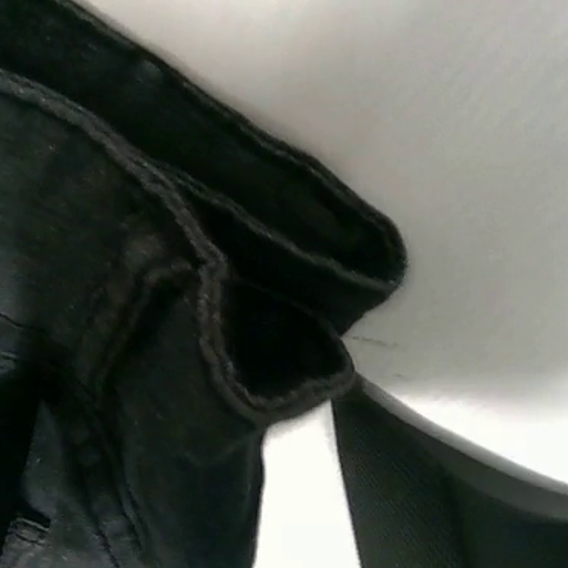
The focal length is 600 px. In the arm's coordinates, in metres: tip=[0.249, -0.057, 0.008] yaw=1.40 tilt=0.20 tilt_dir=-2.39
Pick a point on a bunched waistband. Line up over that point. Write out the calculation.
Bunched waistband: pixel (178, 441)
Where the gripper would land: (183, 379)
Offset right in the picture ~ 0.006 m
Offset up in the picture ~ 0.022 m (as if seen from straight overhead; perspective puts the point's pixel below the landing spot)
Picture right, in the arm's axes = (cos(yaw), sin(yaw)) = (cos(1.40), sin(1.40)) = (0.170, 0.985)
Picture up, in the arm's axes = (-sin(yaw), cos(yaw)) = (-0.985, 0.170)
Move = offset right * picture right + offset up * picture up = 0.006 * (0.170, 0.985) + 0.022 * (-0.985, 0.170) = (-0.021, 0.010) m
Target = tip + move = (0.249, -0.057) + (-0.021, 0.010) = (0.228, -0.047) m
Distance to move = sqrt((-0.021)**2 + 0.010**2) = 0.023 m
Already lined up (within 0.02 m)? 0.023 >= 0.02, so no
